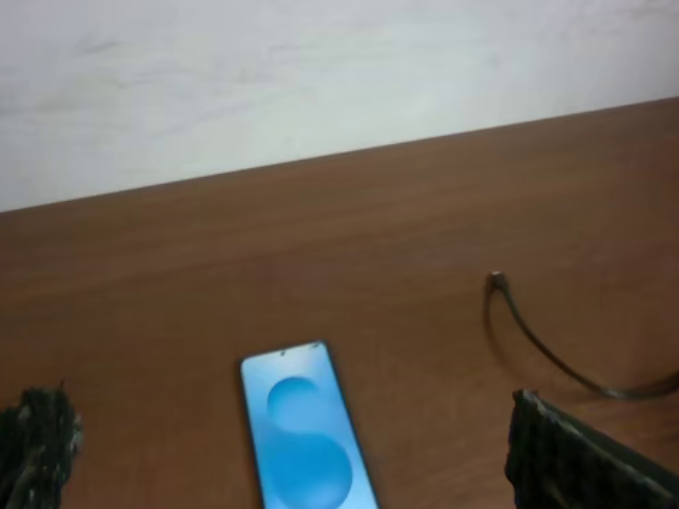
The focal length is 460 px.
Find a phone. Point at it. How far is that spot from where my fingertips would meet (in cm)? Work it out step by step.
Where the fingertips would meet: at (296, 418), depth ≈ 9.5 cm
Phone: at (314, 478), depth ≈ 32.1 cm
Forward = object depth - fingertip depth = 32.1 - 9.5 = 22.6 cm
Right of the fingertips ≈ 1.1 cm
Down from the fingertips ≈ 12.3 cm
Total distance = sqrt(forward^2 + right^2 + down^2) = sqrt(22.6^2 + 1.1^2 + 12.3^2) = 25.8 cm
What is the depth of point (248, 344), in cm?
40.4
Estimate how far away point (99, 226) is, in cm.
51.8
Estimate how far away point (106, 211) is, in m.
0.537
